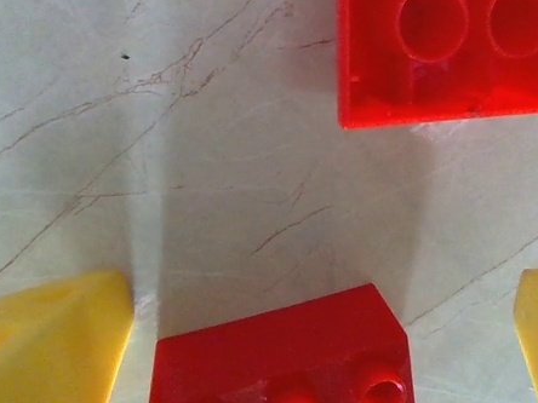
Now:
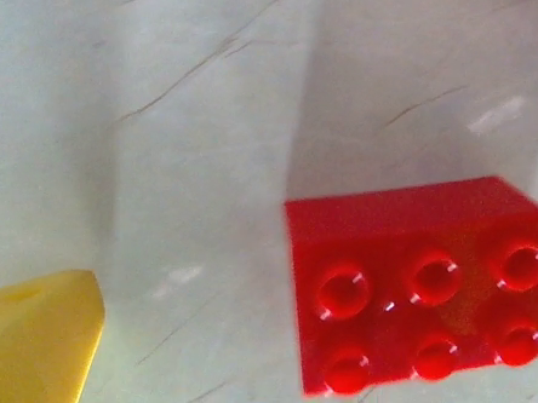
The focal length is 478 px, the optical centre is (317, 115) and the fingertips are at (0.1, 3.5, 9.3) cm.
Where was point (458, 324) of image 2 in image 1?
out of view
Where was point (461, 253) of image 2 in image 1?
[324, 387]
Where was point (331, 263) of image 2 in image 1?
out of view
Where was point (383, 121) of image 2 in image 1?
[250, 250]
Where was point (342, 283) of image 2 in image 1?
out of view
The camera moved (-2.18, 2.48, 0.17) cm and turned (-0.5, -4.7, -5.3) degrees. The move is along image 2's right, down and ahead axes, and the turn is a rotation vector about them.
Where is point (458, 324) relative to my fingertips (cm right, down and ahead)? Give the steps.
Match in image 1: out of view, so can't triangulate
Depth by eye ≈ 8.6 cm
Right of the camera = (x - centre x) × depth / focal length = (458 - 317) × 8.6 / 478 = 2.5 cm
Down from the camera = (y - centre y) × depth / focal length = (324 - 115) × 8.6 / 478 = 3.8 cm
Offset = (right, down, depth) - fingertips = (2.5, 3.8, 8.6) - (0.1, 3.5, 9.3) = (2.4, 0.3, -0.7) cm
Between the fingers? maybe
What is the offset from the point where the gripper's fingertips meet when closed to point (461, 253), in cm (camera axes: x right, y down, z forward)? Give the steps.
Match in image 1: (324, 387)
Lens distortion: small
Without the rotation = (324, 387) rotated by (0.5, 4.7, 5.3) degrees = (338, 383)
Disparity in y = 383 - 253 = 130 px
Pixels from centre = 383 - 115 = 268 px
Depth = (focal length × move down - pixels from centre × move ahead) / disparity = (478 × 2.48 - 268 × 0.17) / 130 = (1185.44 - 45.56) / 130 = 1139.88 / 130 = 8.8 cm
Right of the camera = (x - centre x) × depth / focal length = (461 - 317) × 8.8 / 478 = 2.7 cm
Down from the camera = (y - centre y) × depth / focal length = (253 - 115) × 8.8 / 478 = 2.5 cm
Offset = (right, down, depth) - fingertips = (2.7, 2.5, 8.8) - (0.1, 3.5, 9.3) = (2.6, -1.0, -0.5) cm
Between the fingers? maybe
